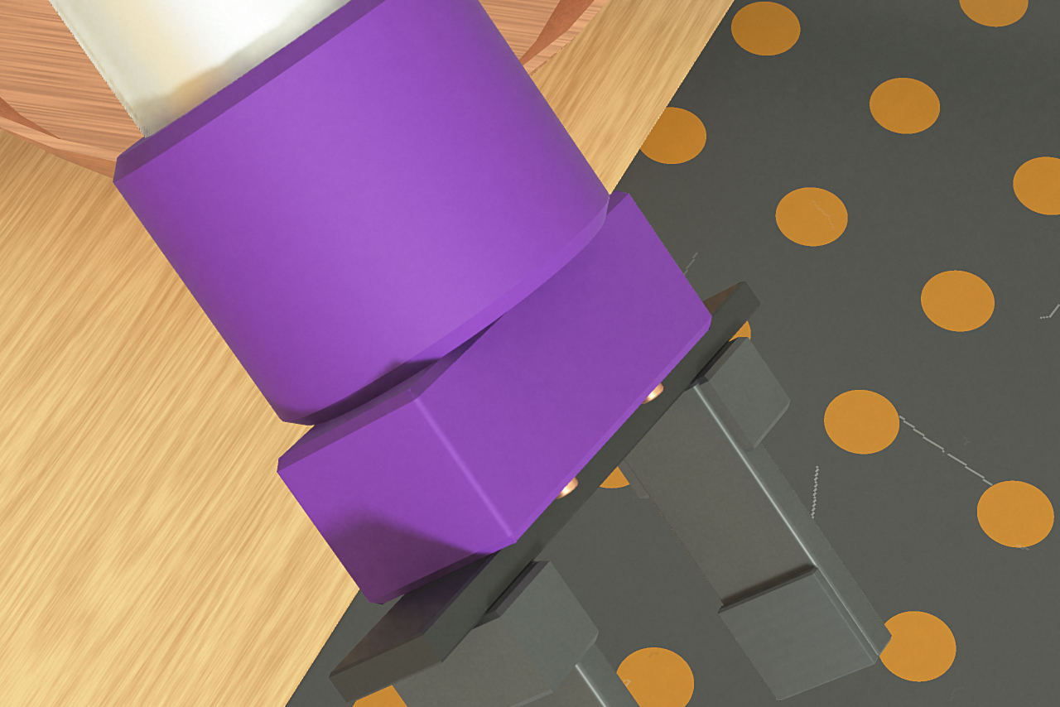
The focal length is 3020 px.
> Looking at this photo, what's the depth of the spot at pixel (x=527, y=42)?
83.4 centimetres
> Range to the spot at pixel (x=679, y=478)?
55.3 centimetres
> depth of the spot at pixel (x=842, y=674)
55.3 centimetres
